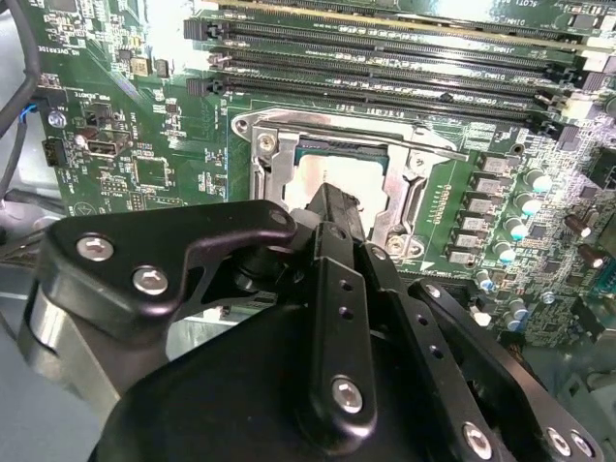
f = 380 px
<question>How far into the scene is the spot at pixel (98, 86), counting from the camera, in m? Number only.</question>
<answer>0.171</answer>
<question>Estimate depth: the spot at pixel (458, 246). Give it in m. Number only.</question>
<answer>0.201</answer>
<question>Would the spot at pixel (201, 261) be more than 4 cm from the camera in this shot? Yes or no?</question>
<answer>Yes.</answer>
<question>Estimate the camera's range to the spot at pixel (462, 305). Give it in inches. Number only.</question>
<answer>8.5</answer>
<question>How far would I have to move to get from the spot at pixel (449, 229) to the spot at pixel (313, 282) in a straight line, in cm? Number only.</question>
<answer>12.9</answer>
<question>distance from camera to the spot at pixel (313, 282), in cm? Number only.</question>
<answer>9.4</answer>
